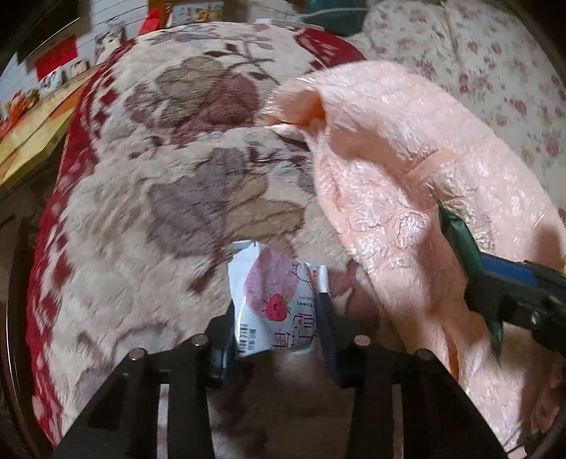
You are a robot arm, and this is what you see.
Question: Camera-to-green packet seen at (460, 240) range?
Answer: The distance between the lens and the green packet seen at (460, 240) is 71 millimetres.

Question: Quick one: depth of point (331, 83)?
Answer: Point (331, 83) appears at a camera distance of 188 millimetres.

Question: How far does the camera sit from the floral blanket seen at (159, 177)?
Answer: The distance from the camera to the floral blanket seen at (159, 177) comes out to 163 millimetres.

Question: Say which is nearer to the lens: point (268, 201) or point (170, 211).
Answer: Comparing point (268, 201) and point (170, 211), the smaller distance from the camera belongs to point (170, 211).

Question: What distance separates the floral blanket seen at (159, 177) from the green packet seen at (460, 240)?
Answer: The green packet seen at (460, 240) lies at a distance from the floral blanket seen at (159, 177) of about 214 millimetres.

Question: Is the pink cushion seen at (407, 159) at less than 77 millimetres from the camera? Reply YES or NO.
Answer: NO

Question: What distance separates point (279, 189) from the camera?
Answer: The camera depth at point (279, 189) is 189 millimetres.

